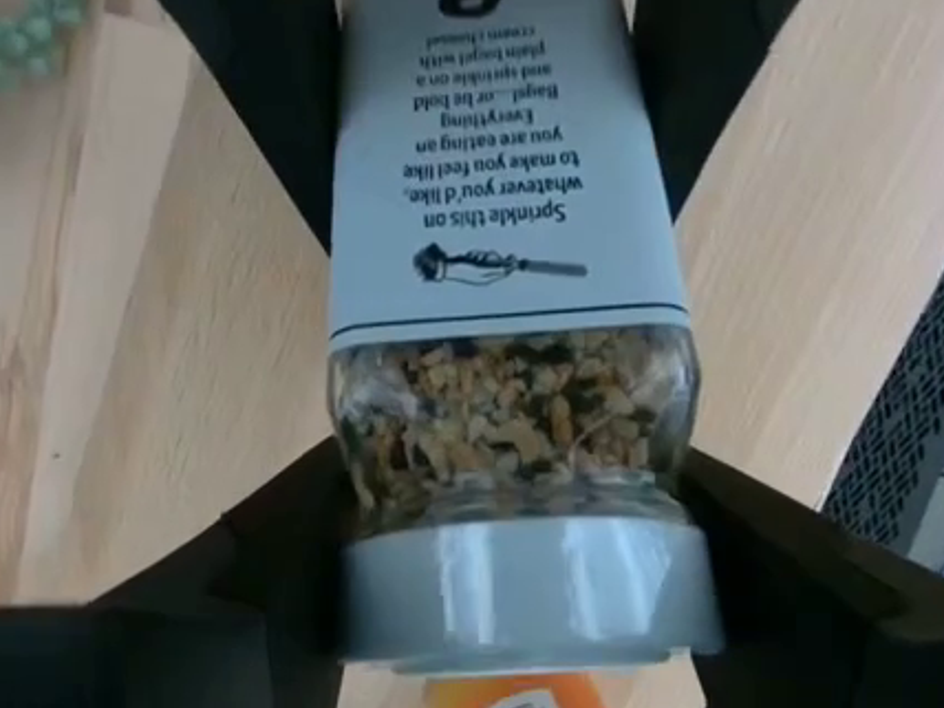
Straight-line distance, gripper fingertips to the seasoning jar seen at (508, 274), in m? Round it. Estimated at 0.04 meters.
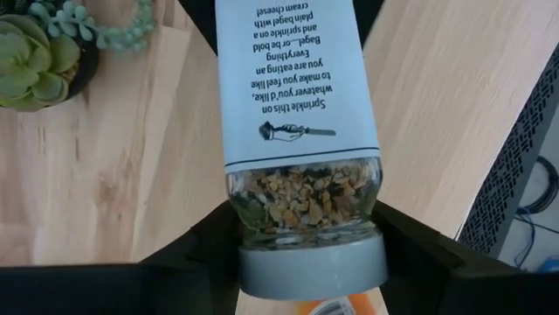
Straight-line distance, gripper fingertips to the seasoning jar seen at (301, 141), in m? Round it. Estimated at 0.04 meters.
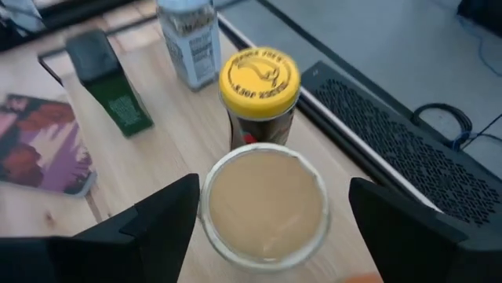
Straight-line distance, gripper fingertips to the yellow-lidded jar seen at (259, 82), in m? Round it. Estimated at 0.06 meters.
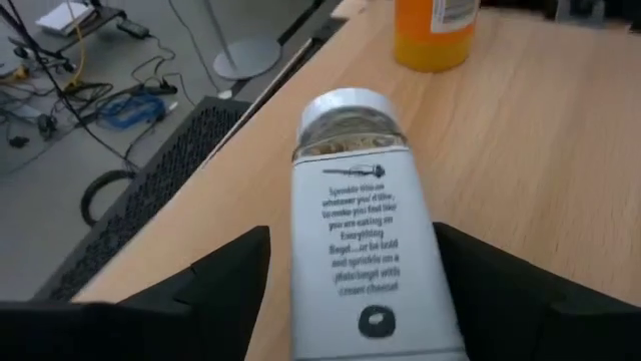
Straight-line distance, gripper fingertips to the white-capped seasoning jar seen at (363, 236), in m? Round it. Estimated at 0.02 meters.
